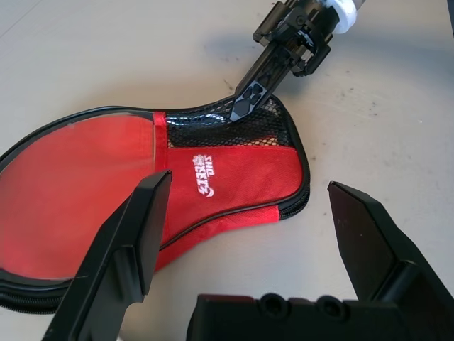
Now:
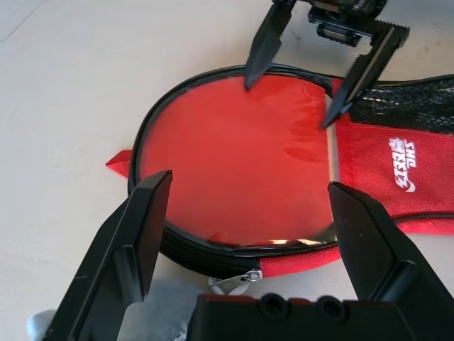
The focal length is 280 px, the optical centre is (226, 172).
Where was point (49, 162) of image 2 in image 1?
out of view
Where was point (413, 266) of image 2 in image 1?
on the gripper
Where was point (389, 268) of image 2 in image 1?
on the gripper
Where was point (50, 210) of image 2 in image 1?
out of view
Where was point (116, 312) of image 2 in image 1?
on the gripper
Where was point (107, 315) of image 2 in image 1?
on the gripper
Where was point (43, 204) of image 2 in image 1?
out of view
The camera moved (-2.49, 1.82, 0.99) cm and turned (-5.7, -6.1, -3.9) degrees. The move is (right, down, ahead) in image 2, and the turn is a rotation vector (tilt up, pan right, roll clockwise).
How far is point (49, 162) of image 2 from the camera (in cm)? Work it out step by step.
In image 1: out of view, so can't triangulate
Depth by eye ≈ 25.8 cm
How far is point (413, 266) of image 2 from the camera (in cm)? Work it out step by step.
In image 1: it moves with the camera, so can't triangulate
Depth by eye ≈ 7.5 cm
